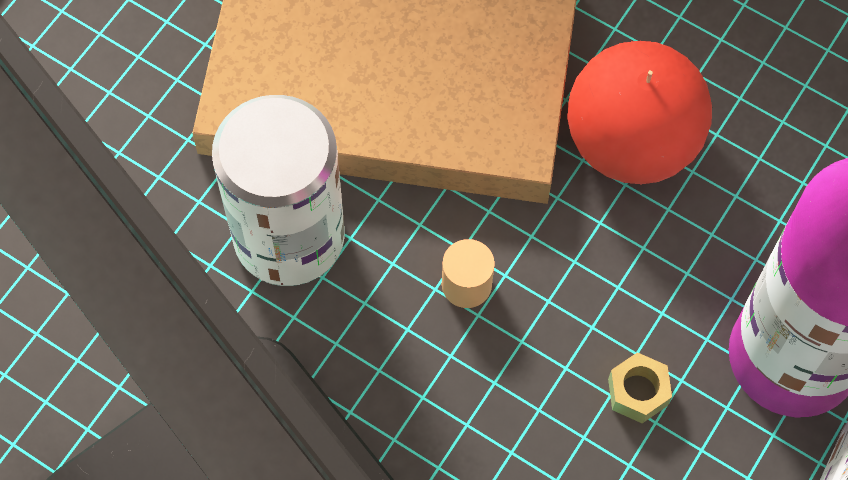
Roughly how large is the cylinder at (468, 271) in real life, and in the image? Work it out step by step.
Physical size ≈ 4.1 cm
Edge pixels: (468, 239), (468, 307)
Size in the image = 307 − 239 = 68 px
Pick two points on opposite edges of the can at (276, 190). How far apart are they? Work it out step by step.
Physical size ≈ 6.3 cm
Edge pixels: (222, 198), (339, 182)
Size in the image = √((339 − 222)² + (198 − 182)²) = 118 px
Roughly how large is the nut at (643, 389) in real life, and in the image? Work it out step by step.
Physical size ≈ 3.6 cm
Edge pixels: (610, 374), (669, 401)
Size in the image = √((669 − 610)² + (401 − 374)²) = 65 px
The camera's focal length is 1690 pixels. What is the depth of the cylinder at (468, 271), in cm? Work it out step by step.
Distance = focal length × physical size / size in the image = 1690 × 4.1 / 68 = 101.9 cm
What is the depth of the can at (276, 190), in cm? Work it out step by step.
Distance = focal length × physical size / size in the image = 1690 × 6.3 / 118 = 90.2 cm
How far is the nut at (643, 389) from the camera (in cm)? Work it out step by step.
Distance = focal length × physical size / size in the image = 1690 × 3.6 / 65 = 93.6 cm
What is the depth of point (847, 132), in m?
1.032
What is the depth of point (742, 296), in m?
0.990
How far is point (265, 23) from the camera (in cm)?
102.6
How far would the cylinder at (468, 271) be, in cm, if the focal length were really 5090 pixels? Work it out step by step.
Distance = focal length × physical size / size in the image = 5090 × 4.1 / 68 = 306.9 cm
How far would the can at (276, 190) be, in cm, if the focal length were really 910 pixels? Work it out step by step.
Distance = focal length × physical size / size in the image = 910 × 6.3 / 118 = 48.6 cm
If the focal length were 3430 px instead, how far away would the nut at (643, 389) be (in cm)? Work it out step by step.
Distance = focal length × physical size / size in the image = 3430 × 3.6 / 65 = 190.0 cm
